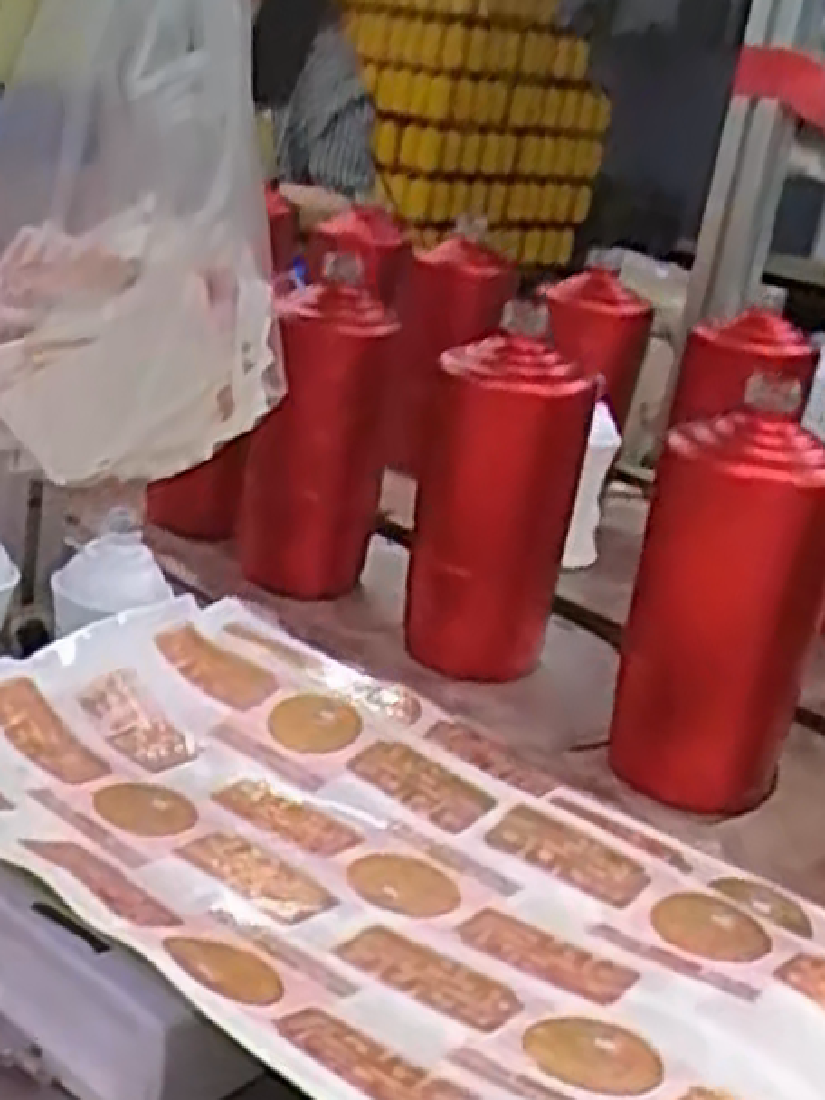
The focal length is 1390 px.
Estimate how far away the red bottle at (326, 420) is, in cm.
83.9
